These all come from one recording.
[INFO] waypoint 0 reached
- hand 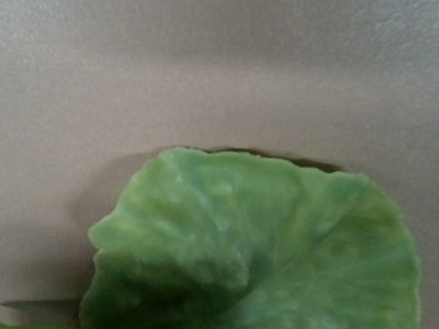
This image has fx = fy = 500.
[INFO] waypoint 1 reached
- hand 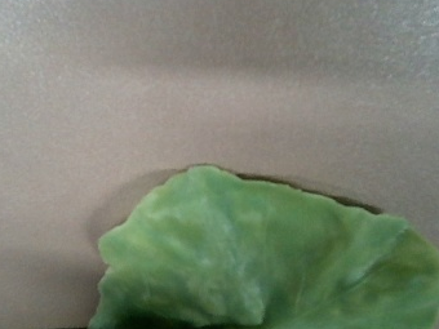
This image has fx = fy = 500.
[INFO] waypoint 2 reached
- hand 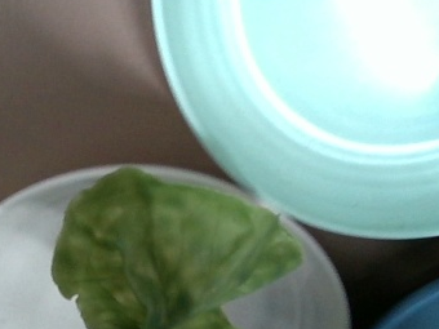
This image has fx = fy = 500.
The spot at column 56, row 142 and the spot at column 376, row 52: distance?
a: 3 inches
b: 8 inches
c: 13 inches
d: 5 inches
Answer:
d
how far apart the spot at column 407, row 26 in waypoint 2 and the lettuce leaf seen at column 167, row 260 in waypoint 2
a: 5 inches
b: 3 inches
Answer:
a
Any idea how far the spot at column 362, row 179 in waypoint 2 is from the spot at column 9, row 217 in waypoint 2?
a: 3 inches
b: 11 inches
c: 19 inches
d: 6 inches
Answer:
d
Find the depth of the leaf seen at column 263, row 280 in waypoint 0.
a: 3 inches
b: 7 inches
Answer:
b
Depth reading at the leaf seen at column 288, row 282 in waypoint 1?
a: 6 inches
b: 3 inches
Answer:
a
